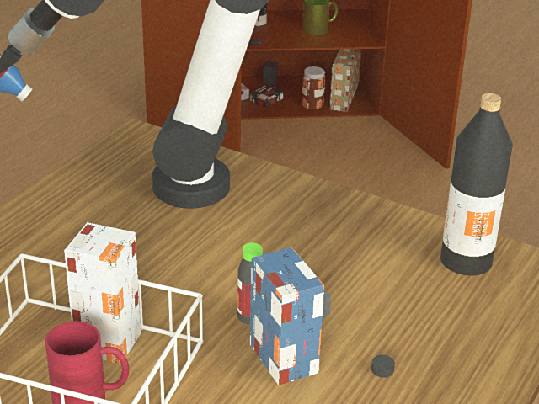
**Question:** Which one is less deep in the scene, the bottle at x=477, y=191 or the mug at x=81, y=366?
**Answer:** the mug

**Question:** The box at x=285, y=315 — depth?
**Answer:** 148cm

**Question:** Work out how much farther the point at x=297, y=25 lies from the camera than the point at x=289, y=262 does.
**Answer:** 201cm

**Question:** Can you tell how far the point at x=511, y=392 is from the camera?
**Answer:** 155cm

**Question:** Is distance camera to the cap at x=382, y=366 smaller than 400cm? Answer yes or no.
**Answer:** yes

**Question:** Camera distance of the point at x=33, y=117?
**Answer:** 348cm

